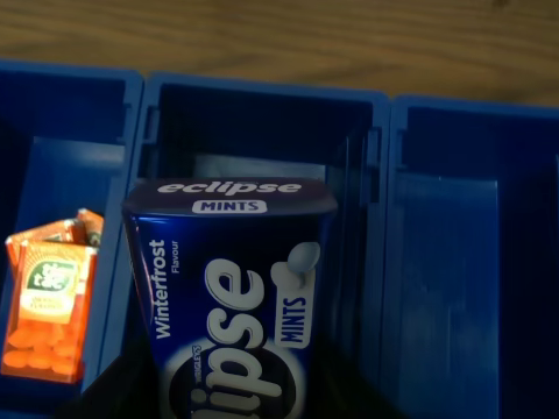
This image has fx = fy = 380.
<question>To tow the orange candy box at [46, 309] toward the nearer side edge of the picture, do you pull it right?</question>
<answer>No</answer>
<question>Pulling the blue tray at [382, 111] toward the side edge of the photo it's closest to: right or left?</question>
<answer>Right</answer>
<question>Mirror this picture across its horizontal midline: is the orange candy box at [46, 309] now right or left of centre?</question>
<answer>Left</answer>
